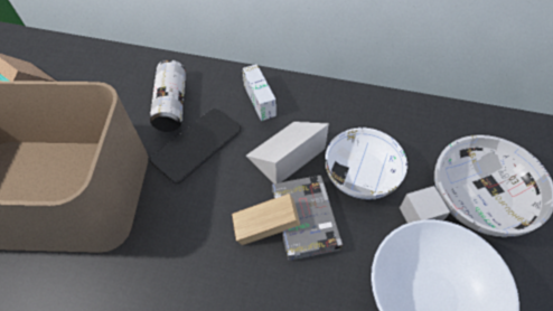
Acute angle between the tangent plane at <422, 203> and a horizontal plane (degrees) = 0 degrees
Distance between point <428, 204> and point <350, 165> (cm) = 14.0 cm
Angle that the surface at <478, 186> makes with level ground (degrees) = 0 degrees
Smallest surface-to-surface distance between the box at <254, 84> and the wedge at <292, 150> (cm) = 3.2 cm
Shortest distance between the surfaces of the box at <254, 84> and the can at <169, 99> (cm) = 11.0 cm
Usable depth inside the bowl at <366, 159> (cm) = 3.4 cm
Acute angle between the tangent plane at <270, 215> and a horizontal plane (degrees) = 19 degrees
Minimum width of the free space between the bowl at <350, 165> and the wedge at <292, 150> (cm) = 1.4 cm
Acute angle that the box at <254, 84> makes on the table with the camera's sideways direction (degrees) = 68 degrees
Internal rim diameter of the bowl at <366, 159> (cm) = 12.1 cm
